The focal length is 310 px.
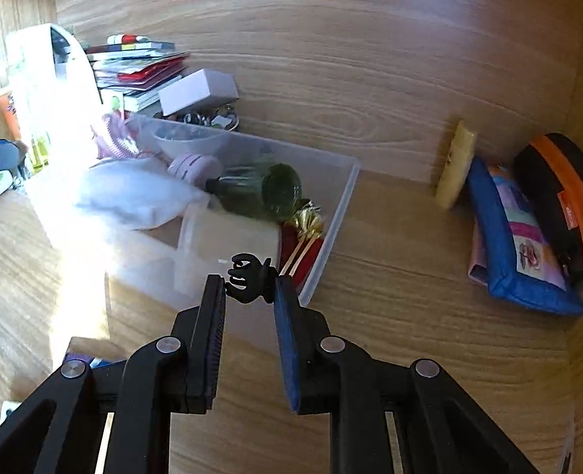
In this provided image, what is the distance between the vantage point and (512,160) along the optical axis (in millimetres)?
314

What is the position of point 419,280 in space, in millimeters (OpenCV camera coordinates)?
(117, 40, 265)

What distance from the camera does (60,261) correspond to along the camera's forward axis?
0.783 feet

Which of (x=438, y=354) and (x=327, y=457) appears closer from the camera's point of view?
(x=327, y=457)

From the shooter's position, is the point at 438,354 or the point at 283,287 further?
the point at 438,354

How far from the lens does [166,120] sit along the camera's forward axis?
30.4 centimetres

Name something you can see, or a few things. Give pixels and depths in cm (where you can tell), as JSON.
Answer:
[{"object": "blue pouch", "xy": [512, 232], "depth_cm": 22.2}, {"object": "small black hair clip", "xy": [248, 277], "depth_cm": 12.2}, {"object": "worktop", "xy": [402, 277], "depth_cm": 26.6}, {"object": "orange band", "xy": [580, 199]}, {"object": "dark green bottle", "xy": [261, 188], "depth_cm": 20.2}, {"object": "white cloth", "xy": [134, 196], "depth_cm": 19.2}]

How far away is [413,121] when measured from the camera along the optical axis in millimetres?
336

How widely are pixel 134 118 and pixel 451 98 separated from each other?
36.9cm

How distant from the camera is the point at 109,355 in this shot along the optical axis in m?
0.18

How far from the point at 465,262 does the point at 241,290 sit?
25.7 centimetres

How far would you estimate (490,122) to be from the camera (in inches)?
11.88

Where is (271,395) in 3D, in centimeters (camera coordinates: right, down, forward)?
(-1.0, 10.3, 18.3)

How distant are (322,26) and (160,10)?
223 mm

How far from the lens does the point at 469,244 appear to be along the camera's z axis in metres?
0.30

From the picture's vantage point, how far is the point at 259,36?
31.7 centimetres

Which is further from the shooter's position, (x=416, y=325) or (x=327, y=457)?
(x=416, y=325)

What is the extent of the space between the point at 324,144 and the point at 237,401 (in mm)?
316
